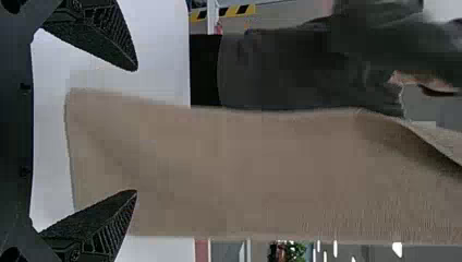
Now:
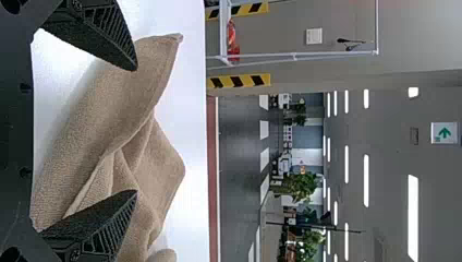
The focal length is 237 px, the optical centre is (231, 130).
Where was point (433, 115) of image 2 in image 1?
[414, 114]
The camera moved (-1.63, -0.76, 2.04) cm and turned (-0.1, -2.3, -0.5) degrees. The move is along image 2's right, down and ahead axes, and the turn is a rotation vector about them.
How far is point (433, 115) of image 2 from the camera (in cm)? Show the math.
Same point in image 1: (414, 114)
Lens distortion: small
With the camera's turn undone = (414, 114) rotated by (0.1, 2.3, 0.5) degrees = (430, 115)
Shift in x = 430 − 433 = -3 px, too small to triangulate
Depth ≈ 297.1 cm
